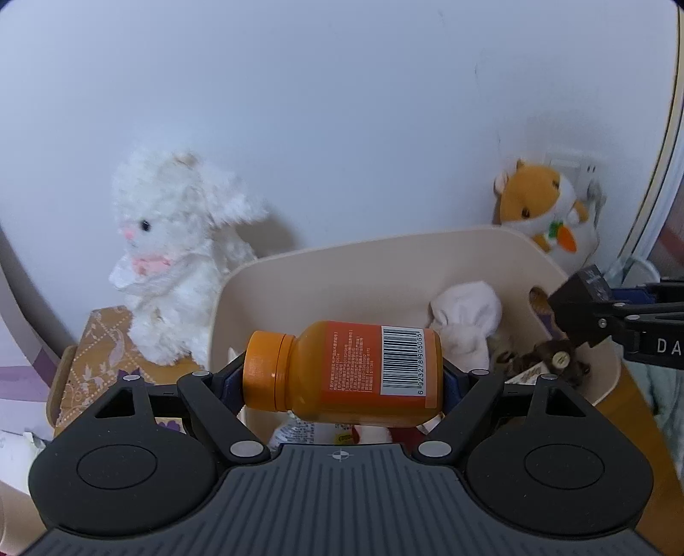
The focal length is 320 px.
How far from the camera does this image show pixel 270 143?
0.30 meters

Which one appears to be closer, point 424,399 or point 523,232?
point 424,399

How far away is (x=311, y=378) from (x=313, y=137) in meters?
0.27

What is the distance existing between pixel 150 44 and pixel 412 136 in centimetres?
29.3

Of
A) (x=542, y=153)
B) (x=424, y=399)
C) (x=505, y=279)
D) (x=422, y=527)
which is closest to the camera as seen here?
(x=422, y=527)

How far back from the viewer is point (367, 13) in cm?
22.0

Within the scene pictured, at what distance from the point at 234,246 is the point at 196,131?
0.417 ft

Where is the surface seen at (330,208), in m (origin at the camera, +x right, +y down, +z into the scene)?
(-0.013, -0.086, 0.366)

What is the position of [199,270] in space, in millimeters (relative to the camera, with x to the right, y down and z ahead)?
(-119, -10, 249)

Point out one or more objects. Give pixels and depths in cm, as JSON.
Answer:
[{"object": "beige bin", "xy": [299, 274], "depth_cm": 28.3}, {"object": "orange bottle", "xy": [346, 372], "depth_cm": 10.9}]

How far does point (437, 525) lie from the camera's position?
0.131ft

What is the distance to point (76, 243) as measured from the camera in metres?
0.31

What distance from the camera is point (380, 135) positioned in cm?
31.5

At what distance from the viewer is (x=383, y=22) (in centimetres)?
22.8

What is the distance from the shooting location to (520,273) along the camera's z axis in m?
0.30

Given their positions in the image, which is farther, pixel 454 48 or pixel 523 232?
pixel 523 232

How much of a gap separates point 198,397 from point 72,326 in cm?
53.0

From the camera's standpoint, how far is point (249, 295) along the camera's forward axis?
0.27 meters
